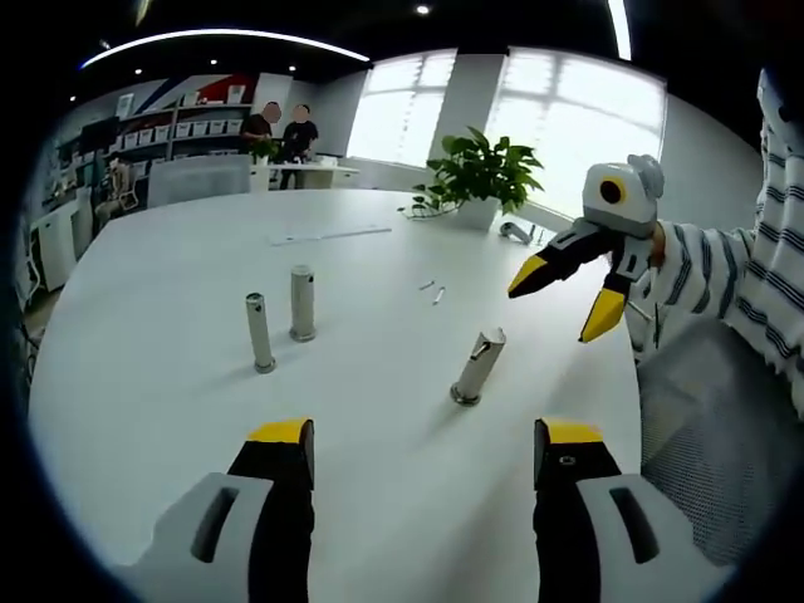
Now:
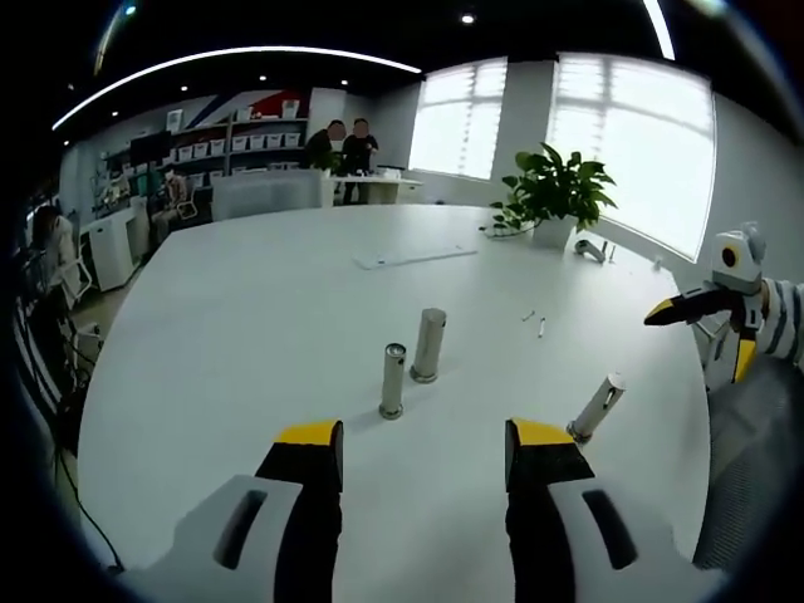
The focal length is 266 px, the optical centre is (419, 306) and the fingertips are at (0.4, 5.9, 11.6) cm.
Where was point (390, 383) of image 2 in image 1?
[254, 332]
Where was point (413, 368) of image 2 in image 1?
[292, 329]
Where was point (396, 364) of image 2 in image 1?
[256, 313]
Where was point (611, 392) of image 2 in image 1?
[484, 346]
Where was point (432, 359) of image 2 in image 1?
[306, 317]
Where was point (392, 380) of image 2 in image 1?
[256, 329]
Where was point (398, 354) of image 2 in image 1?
[255, 302]
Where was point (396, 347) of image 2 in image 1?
[254, 296]
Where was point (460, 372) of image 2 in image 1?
[341, 333]
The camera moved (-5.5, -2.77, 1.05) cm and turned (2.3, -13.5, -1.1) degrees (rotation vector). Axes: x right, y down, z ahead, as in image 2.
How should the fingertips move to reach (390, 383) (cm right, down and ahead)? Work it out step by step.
In image 1: (254, 332)
Lens distortion: too large to triangulate
Depth by eye: about 17.1 cm
Right of the camera: about -2.0 cm
Down from the camera: about 5.1 cm
From the fingertips = (right, down, depth) - fingertips = (-2.0, 5.1, 17.1) - (0.4, 5.9, 11.6) = (-2.4, -0.8, 5.5) cm
Is that point where the fingertips would close? no
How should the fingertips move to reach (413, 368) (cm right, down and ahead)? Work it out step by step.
In image 1: (292, 329)
Lens distortion: too large to triangulate
Depth by eye: about 23.2 cm
Right of the camera = (x - centre x) * depth / focal length = (413 - 419) * 23.2 / 266 = -0.5 cm
Down from the camera = (y - centre y) * depth / focal length = (368 - 306) * 23.2 / 266 = 5.4 cm
From the fingertips = (right, down, depth) - fingertips = (-0.5, 5.4, 23.2) - (0.4, 5.9, 11.6) = (-0.9, -0.5, 11.6) cm
Is that point where the fingertips would close? no
